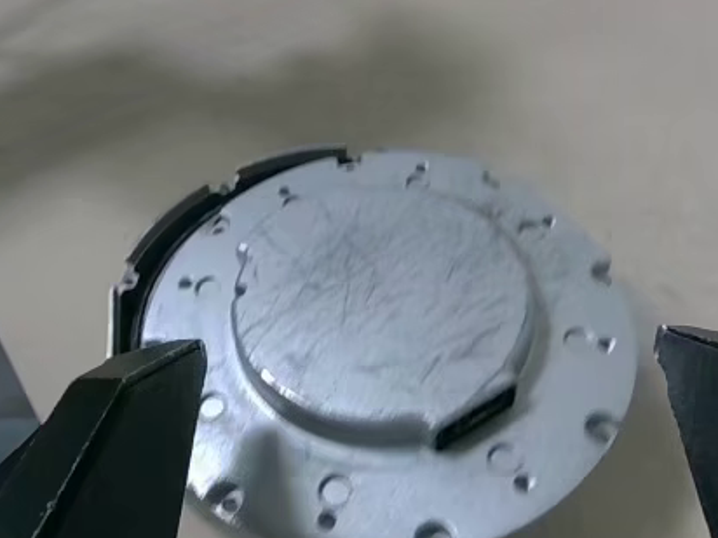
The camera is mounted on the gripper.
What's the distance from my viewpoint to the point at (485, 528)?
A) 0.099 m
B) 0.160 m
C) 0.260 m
A
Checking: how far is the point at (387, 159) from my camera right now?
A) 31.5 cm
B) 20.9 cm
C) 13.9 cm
C
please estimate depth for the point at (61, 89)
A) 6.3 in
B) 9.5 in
B
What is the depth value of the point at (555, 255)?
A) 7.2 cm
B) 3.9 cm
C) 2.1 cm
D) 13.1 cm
D
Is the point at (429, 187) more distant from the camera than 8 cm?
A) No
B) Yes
B
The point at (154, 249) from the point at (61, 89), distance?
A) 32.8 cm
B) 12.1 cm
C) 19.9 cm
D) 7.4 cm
B
